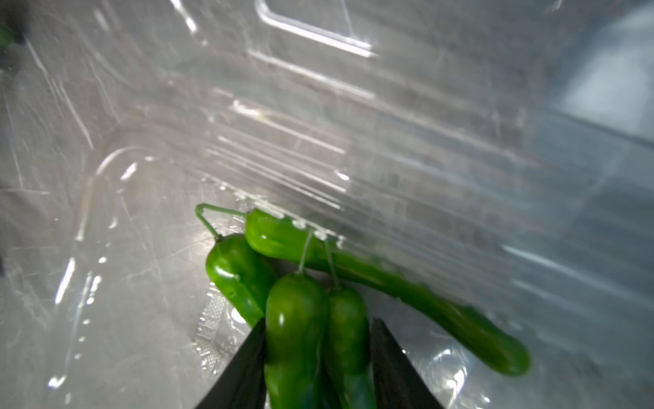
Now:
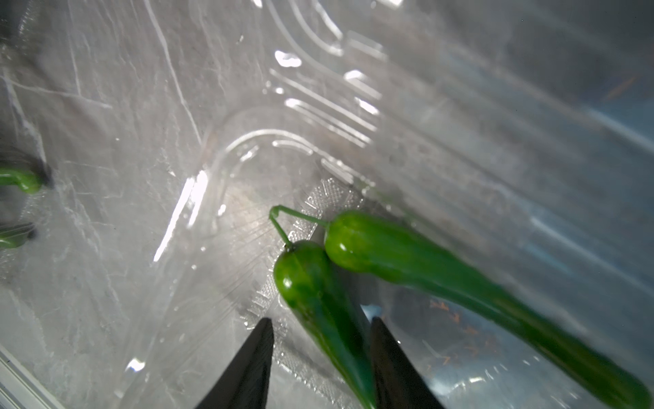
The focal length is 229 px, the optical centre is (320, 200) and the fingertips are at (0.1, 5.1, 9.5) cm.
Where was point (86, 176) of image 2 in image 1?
[31, 258]
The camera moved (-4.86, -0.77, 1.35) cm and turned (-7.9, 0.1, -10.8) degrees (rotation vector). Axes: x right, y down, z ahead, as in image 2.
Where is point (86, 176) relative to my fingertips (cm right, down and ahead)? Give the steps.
In image 1: (31, 258)
Lens distortion: small
Corrected for the turn = (31, 258) rotated by (7.9, -0.1, 10.8) degrees = (30, 171)
Parallax in x = 30 - 86 = -56 px
Pixels from centre = 30 - 320 = -290 px
Depth = (focal length · move right - pixels from centre · move ahead) / parallax = (229 · (-4.86) - (-290) · 1.35) / (-56) = (-1112.94 - (-391.5)) / (-56) = -721.44 / (-56) = 12.9 cm
Right of the camera = (x - centre x) · depth / focal length = (86 - 320) · 12.9 / 229 = -13.2 cm
Down from the camera = (y - centre y) · depth / focal length = (176 - 200) · 12.9 / 229 = -1.4 cm
Offset = (right, down, depth) - fingertips = (-13.2, -1.4, 12.9) - (0.1, 5.1, 9.5) = (-13.3, -6.5, 3.4) cm
Between the fingers? no
